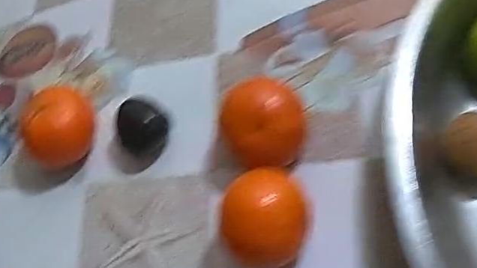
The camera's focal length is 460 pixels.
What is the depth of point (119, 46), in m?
0.232
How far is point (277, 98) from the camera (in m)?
0.170
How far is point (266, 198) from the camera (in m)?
0.156
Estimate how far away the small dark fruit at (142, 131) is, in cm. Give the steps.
True size: about 2.5 cm
Edge pixels: (142, 99), (142, 156)
Size in the image = 156 - 99 = 57 px
Distance from the camera = focal length * true size / size in the image = 460 * 2.5 / 57 = 20.2 cm
